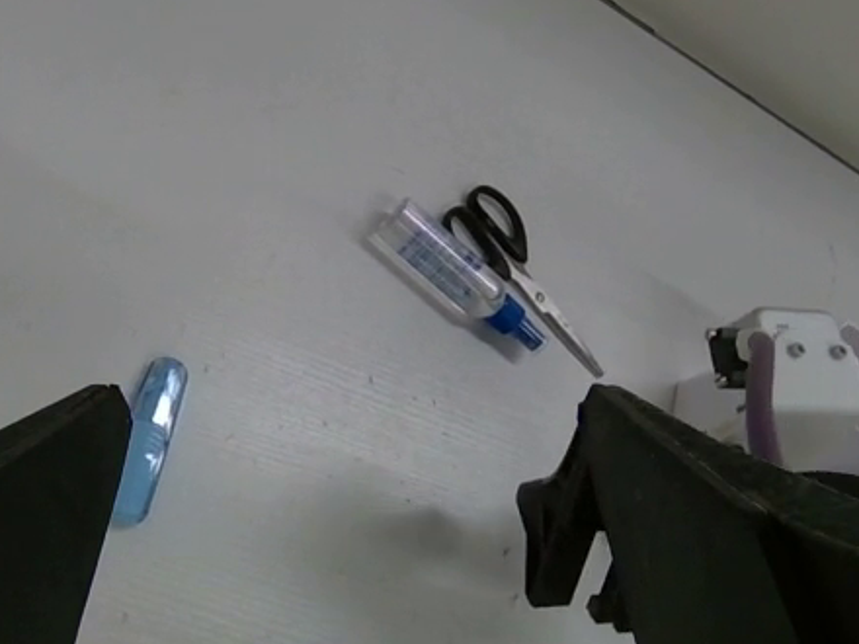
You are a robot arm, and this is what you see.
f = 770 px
Looking at the image, does the scissors sit to the right of the end effector? True or false?

True.

how far in front of the tool tip is the scissors, along the approach

About 287 mm.

